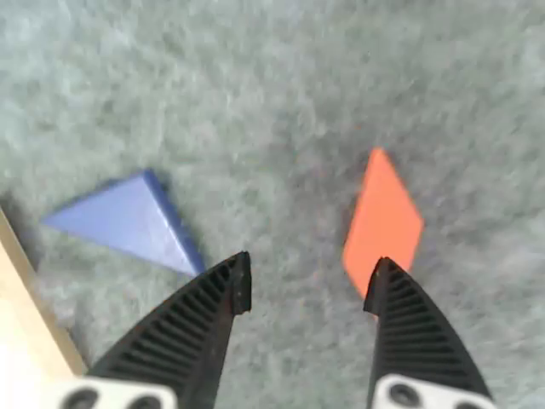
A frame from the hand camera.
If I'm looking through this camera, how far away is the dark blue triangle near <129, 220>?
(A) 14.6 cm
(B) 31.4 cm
(A)
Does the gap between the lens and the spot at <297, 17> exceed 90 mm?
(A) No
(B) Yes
(B)
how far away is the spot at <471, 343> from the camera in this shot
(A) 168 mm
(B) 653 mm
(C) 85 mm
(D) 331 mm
(A)
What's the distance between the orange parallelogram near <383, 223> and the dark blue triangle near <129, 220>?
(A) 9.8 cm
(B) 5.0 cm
(A)
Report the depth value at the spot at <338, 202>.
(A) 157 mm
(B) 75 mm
(A)
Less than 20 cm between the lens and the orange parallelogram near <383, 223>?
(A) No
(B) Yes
(B)
